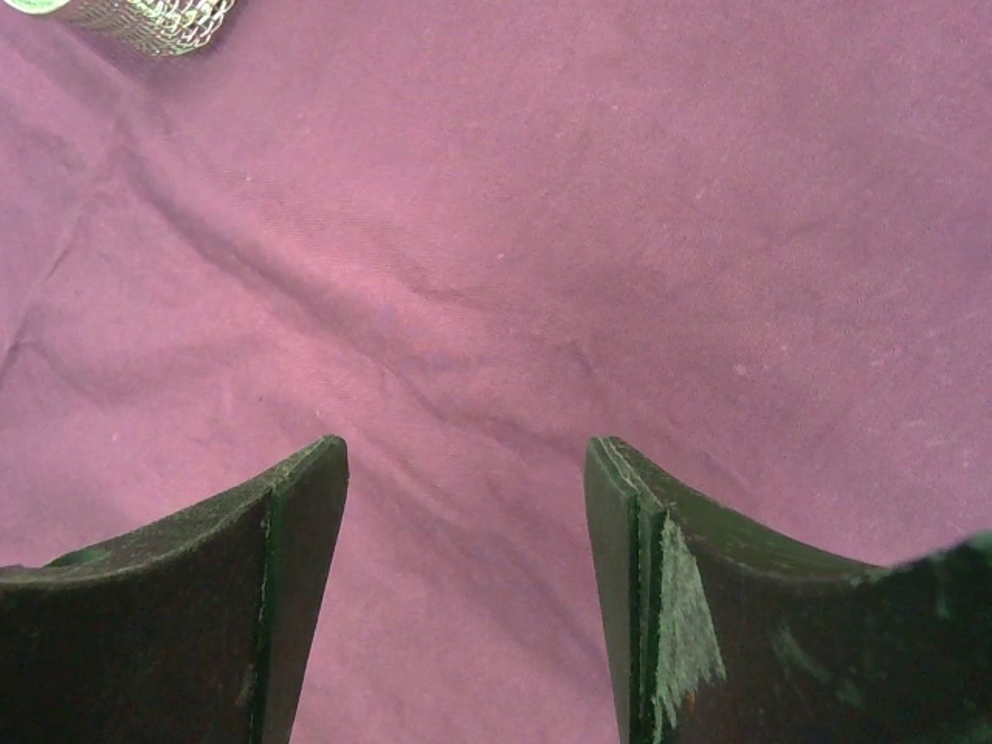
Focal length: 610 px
Operator: How far off is the large purple cloth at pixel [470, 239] from the hand's fingertips?
Robot: I'd put it at 11.3 cm.
